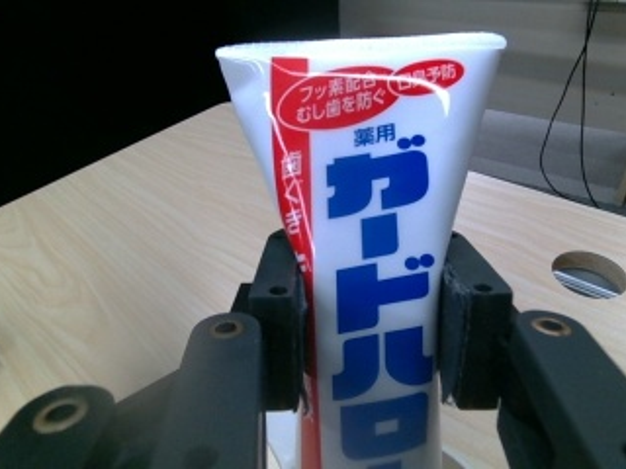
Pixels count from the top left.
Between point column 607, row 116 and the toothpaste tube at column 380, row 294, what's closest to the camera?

The toothpaste tube at column 380, row 294.

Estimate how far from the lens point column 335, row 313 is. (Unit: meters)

Approx. 0.087 meters.

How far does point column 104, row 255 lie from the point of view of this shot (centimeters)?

Approx. 41.1 centimeters.

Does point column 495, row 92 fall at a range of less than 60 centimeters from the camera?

No.

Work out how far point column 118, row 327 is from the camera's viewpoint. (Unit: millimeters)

Approx. 336 millimeters.

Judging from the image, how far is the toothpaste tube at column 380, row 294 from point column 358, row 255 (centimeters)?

Approx. 0.9 centimeters.

